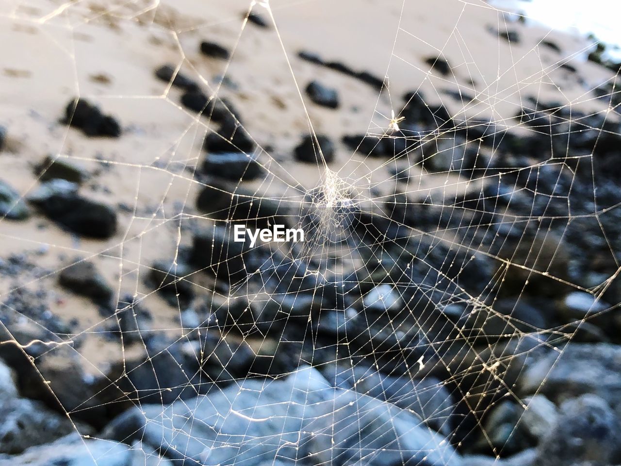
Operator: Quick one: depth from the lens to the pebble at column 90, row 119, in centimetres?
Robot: Maybe 237.9 centimetres.
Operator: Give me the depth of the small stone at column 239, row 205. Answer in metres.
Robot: That's 2.684 metres.
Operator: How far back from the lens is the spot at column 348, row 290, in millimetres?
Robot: Maybe 2905 millimetres.
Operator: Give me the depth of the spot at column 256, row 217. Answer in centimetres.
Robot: 272.3 centimetres, roughly.
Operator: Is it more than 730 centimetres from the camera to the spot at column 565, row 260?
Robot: no
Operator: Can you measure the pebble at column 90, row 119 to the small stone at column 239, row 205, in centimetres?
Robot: Looks like 78.8 centimetres.
